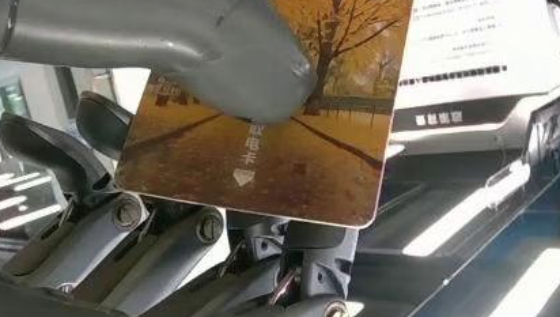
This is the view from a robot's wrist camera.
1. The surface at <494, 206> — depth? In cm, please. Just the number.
479.7
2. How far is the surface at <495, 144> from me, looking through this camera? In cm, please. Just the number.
657.1
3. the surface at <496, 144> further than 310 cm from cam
yep
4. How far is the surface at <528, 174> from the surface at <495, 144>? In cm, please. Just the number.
159.5
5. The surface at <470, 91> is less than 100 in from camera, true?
nope
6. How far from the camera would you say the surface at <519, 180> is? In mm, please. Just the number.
4984
